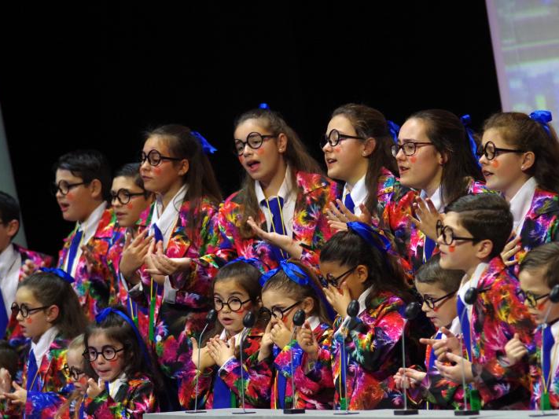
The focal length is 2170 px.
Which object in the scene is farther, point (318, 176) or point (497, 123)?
point (318, 176)

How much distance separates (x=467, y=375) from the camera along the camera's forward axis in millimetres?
6428

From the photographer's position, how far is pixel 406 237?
27.9 ft

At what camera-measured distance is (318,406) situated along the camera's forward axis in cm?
789

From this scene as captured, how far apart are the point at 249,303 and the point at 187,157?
1587mm

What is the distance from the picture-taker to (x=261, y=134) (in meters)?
9.53

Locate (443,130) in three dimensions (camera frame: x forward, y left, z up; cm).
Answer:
(852, -65, 31)

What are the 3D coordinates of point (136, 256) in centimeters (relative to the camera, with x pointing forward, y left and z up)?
(976, 64, -21)

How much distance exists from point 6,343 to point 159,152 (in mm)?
1718

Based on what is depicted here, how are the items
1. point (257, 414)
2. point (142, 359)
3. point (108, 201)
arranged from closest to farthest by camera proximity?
point (257, 414), point (142, 359), point (108, 201)

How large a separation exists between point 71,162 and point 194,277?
2.84m

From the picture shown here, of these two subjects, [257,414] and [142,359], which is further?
[142,359]

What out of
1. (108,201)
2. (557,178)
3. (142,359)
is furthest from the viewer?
(108,201)

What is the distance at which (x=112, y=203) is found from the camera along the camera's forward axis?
1084 cm

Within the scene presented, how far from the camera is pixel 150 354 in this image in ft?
30.8

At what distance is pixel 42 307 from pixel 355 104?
2.04 metres

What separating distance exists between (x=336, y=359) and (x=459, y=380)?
1.27 metres

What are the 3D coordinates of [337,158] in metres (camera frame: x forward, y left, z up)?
(9.04, -0.24, 0.21)

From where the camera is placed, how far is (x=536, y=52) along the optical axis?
409 inches

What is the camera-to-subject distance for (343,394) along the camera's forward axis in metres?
7.52

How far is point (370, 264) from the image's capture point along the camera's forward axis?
7.79 m

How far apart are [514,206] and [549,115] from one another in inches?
19.6
